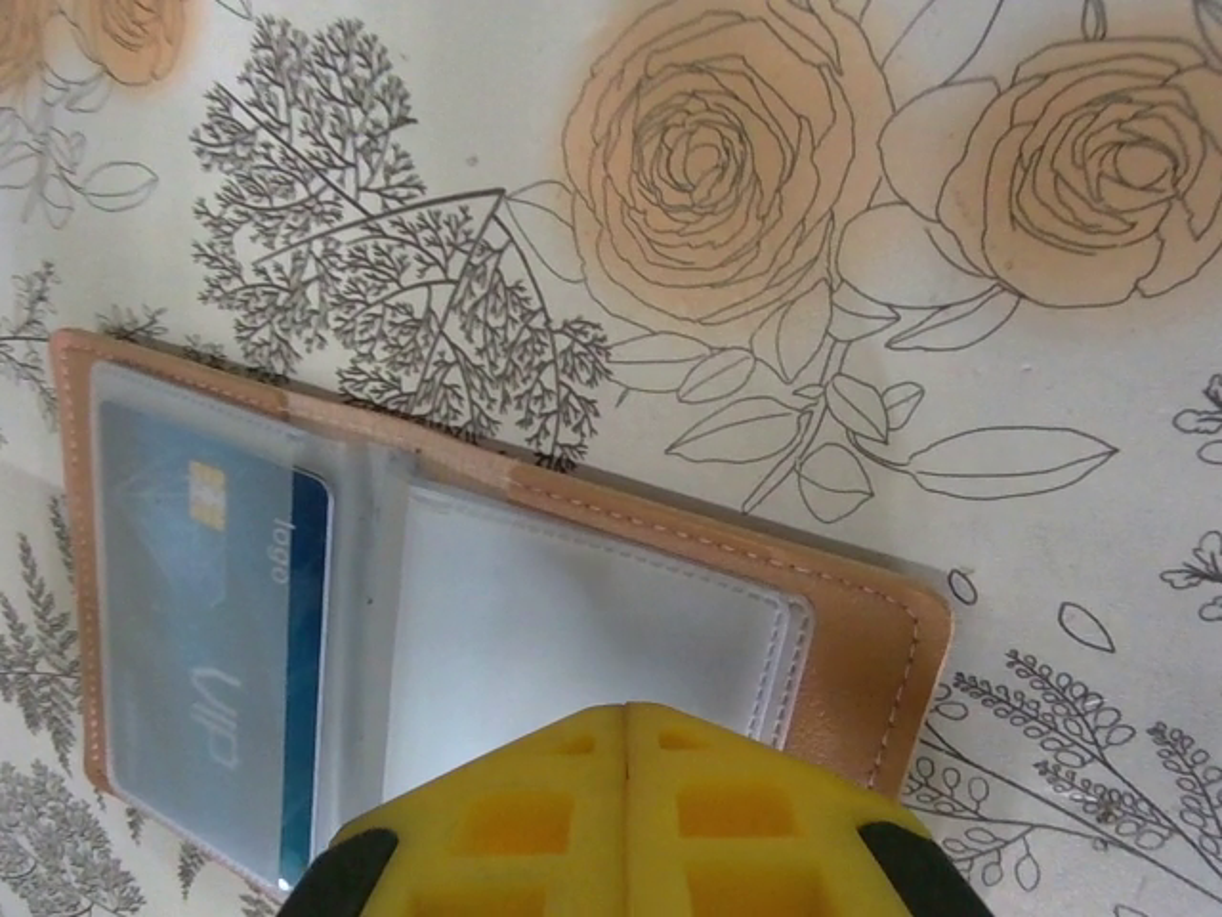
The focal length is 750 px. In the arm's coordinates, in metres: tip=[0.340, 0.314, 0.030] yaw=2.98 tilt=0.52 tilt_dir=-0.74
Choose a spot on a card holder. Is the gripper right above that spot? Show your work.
Card holder: pixel (860, 640)
Where the gripper would land: (656, 705)
Offset right in the image ≈ 0.026 m
Offset up in the image ≈ 0.012 m
Image right, in the arm's axes = (cos(yaw), sin(yaw)) = (cos(2.98), sin(2.98)) = (-0.987, 0.161)
Image up, in the arm's axes = (-sin(yaw), cos(yaw)) = (-0.161, -0.987)
Move = offset right · image right + offset up · image up = 0.026 · (-0.987, 0.161) + 0.012 · (-0.161, -0.987) = (-0.028, -0.008) m
New position = tip + move = (0.340, 0.314) + (-0.028, -0.008) = (0.312, 0.306) m
Distance to move = √((-0.028)² + (-0.008)²) = 0.029 m
Lined up (within 0.02 m)? 0.029 ≥ 0.02, so no
